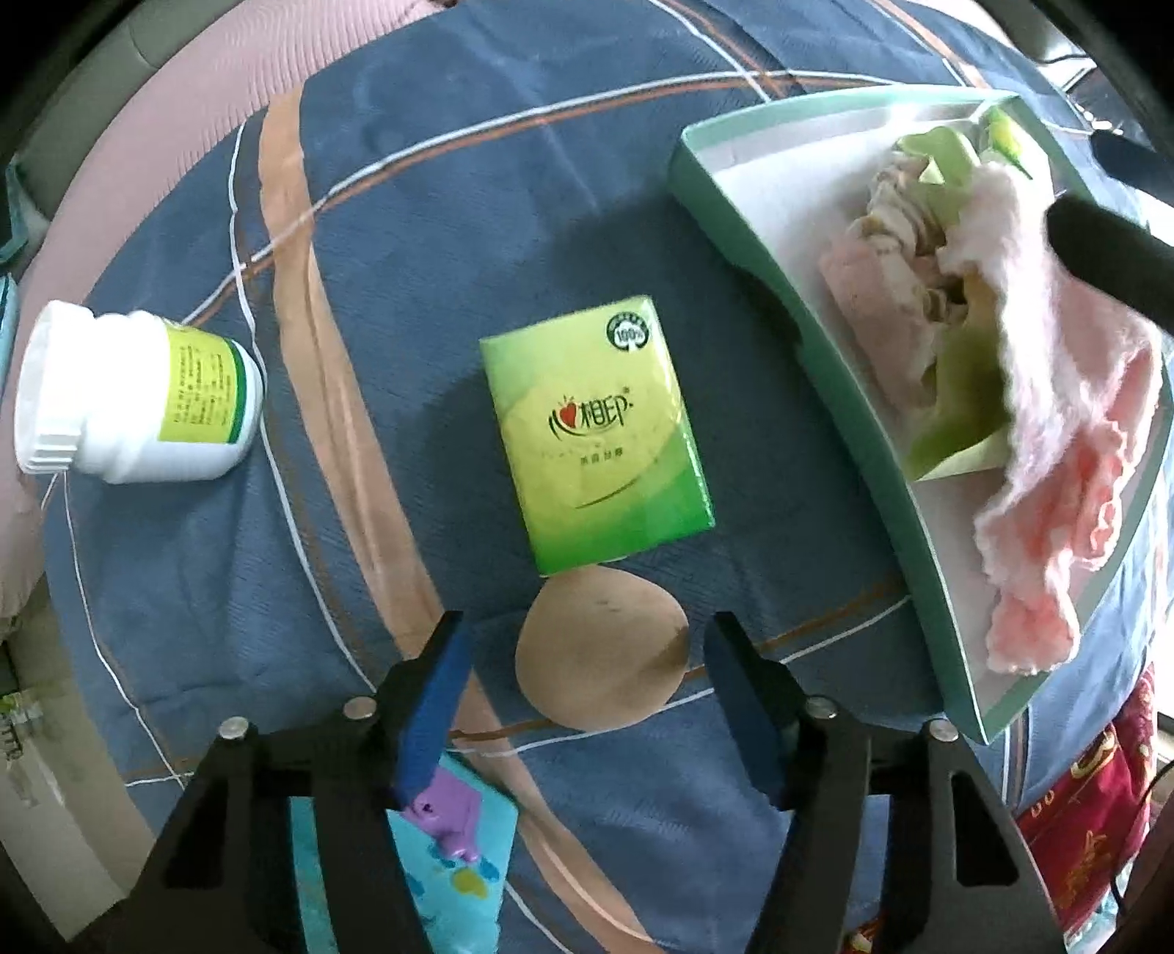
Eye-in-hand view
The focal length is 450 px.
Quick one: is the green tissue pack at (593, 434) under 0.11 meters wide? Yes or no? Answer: Yes.
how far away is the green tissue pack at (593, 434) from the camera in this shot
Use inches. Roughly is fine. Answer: It's 4 inches away.
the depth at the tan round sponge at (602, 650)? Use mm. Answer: Estimated at 117 millimeters.
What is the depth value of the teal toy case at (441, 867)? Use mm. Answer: Roughly 88 millimeters.
